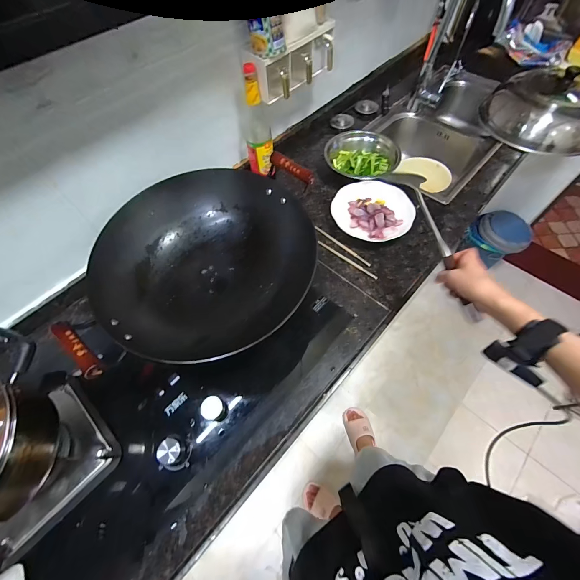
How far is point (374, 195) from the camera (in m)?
0.73
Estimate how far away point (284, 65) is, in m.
0.64
